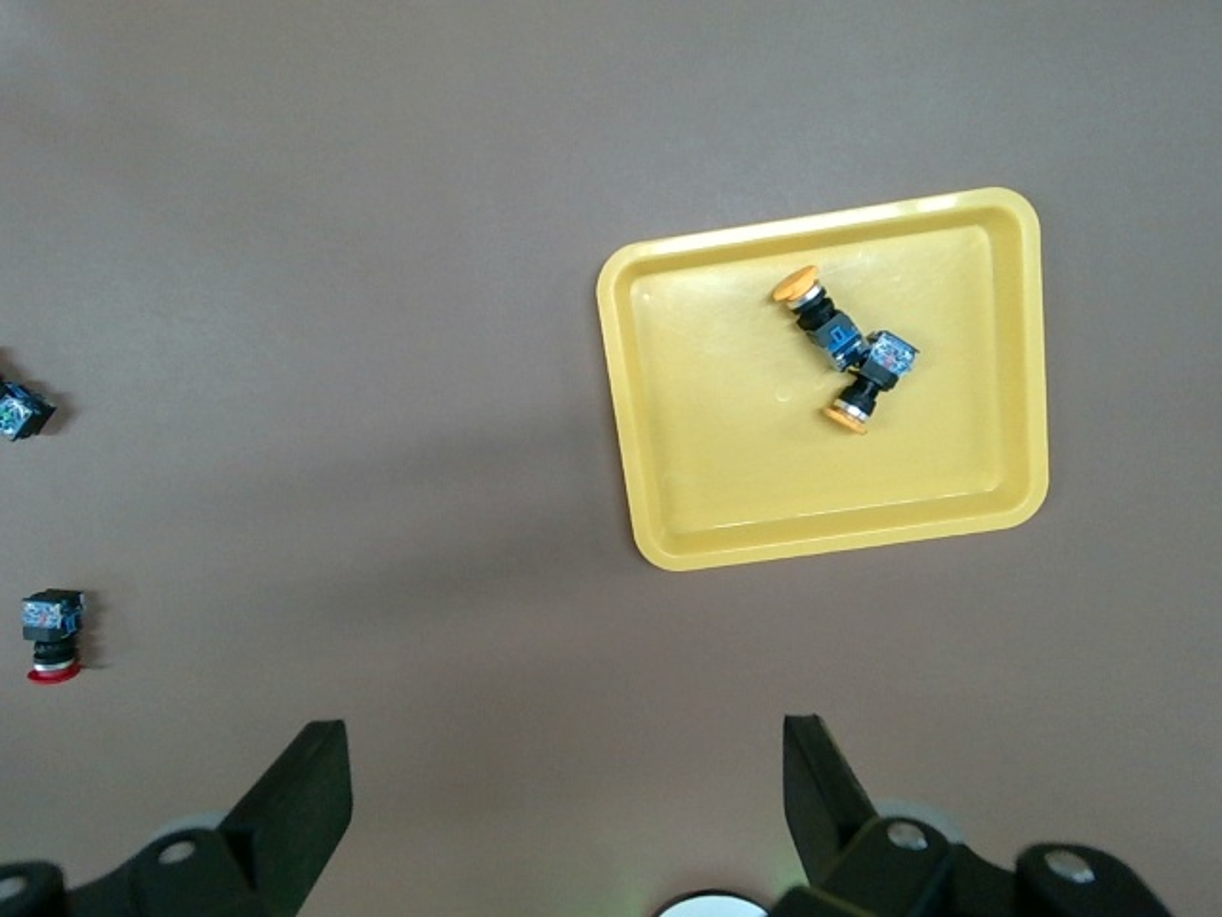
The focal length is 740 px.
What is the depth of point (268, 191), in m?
0.586
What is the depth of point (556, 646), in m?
0.658
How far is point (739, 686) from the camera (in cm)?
65.8
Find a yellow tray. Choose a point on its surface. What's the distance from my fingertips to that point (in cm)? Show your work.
Where the fingertips would meet: at (566, 730), depth ≈ 16.4 cm
Yellow tray: at (739, 476), depth ≈ 61.8 cm
Forward = object depth - fingertip depth = 61.8 - 16.4 = 45.4 cm
Right of the fingertips ≈ 11.5 cm
Down from the fingertips ≈ -4.7 cm
Straight-line distance = √(forward² + right² + down²) = √(45.4² + 11.5² + (-4.7)²) = 47.1 cm
